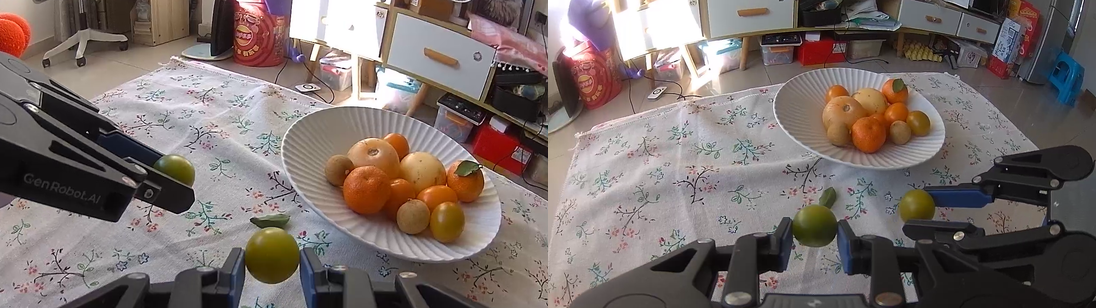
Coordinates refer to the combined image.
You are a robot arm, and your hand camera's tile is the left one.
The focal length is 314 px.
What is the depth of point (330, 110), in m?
0.323
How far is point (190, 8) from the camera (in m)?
1.721
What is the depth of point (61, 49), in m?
1.446
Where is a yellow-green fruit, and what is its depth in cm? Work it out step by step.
Location: (271, 255)
Edges: (271, 227), (271, 284)
Apparent span = 284 − 227 = 57 px
True span ≈ 2.6 cm
Depth = focal length × true span ÷ apparent span = 314 × 2.6 ÷ 57 = 14.3 cm
